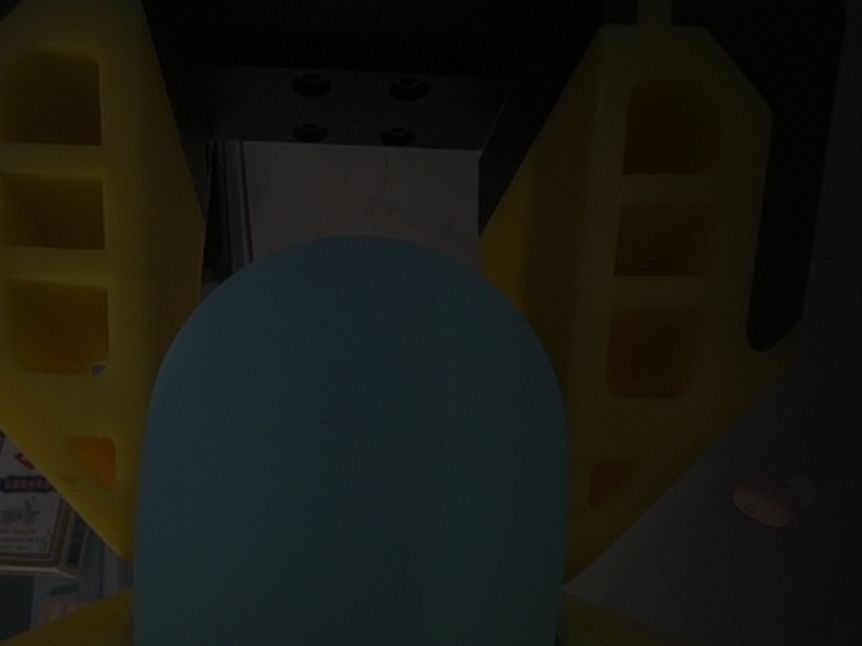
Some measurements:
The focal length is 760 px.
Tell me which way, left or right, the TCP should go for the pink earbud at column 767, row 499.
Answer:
right
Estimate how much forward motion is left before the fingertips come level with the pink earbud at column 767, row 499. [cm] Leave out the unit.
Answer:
15.9
